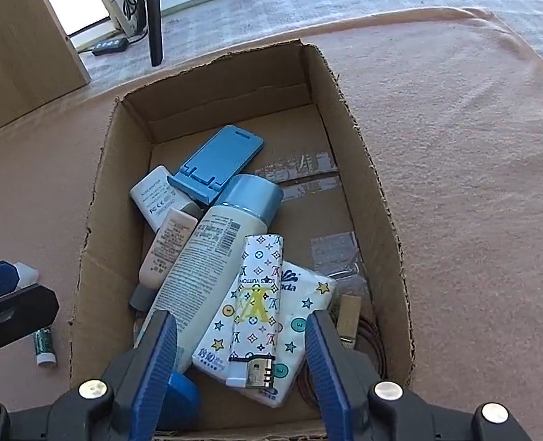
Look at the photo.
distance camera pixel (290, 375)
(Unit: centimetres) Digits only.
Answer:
17.1
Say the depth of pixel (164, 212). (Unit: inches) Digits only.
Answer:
9.8
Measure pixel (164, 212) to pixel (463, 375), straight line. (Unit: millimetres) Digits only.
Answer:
220
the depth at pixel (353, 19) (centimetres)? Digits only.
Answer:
37.0
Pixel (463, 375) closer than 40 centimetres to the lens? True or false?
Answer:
true
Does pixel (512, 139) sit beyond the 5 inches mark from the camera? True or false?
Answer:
true
